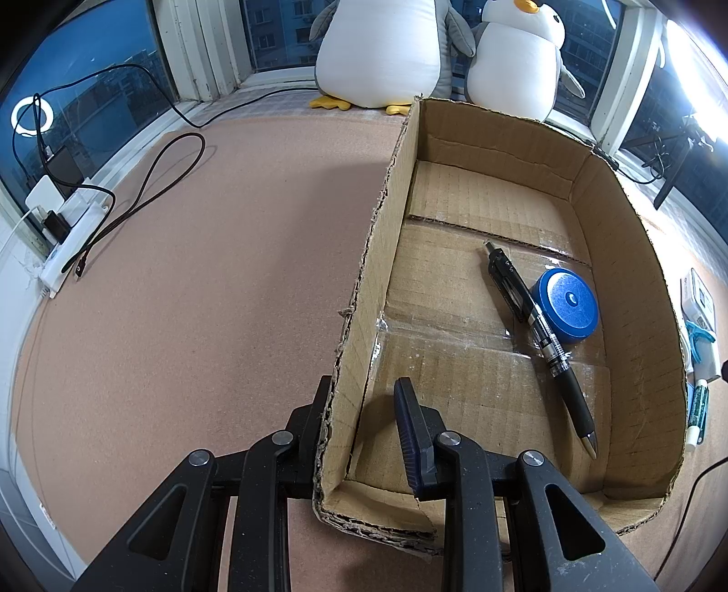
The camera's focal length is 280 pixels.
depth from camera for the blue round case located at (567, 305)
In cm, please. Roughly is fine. ~14 cm
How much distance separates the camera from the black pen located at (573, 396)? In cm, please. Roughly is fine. ~11 cm
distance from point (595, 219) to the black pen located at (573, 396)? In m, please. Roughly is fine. ~0.15 m
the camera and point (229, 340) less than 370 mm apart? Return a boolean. true
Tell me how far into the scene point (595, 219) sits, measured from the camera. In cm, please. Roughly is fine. ~16 cm
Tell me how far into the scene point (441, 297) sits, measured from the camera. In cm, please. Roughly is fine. ~15 cm
